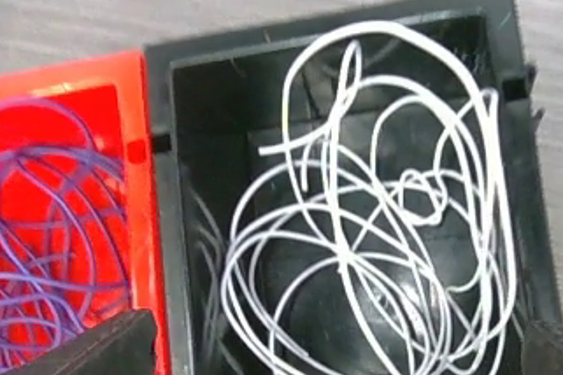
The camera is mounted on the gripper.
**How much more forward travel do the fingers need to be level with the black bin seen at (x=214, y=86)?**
11.3 centimetres.

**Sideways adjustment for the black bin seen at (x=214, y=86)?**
Left 4.3 centimetres.

